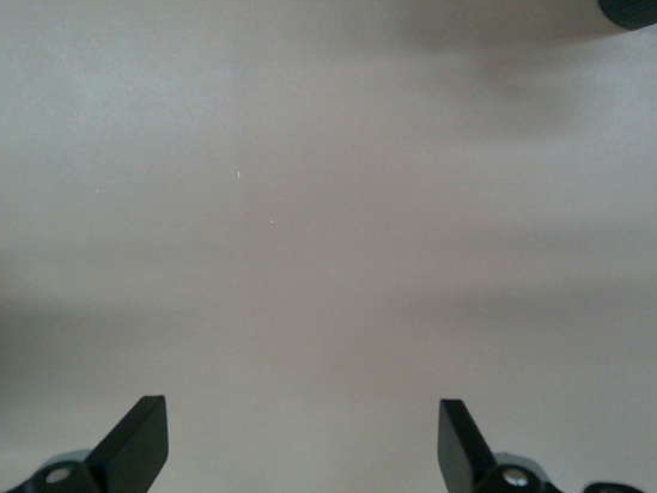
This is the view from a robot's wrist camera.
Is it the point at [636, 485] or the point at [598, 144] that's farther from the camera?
point at [636, 485]

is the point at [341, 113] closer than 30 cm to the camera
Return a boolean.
false

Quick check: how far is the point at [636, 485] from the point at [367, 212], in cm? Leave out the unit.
52

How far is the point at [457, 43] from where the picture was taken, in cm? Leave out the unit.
51

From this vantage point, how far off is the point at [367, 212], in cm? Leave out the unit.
56

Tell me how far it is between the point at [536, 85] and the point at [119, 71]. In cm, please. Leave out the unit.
48

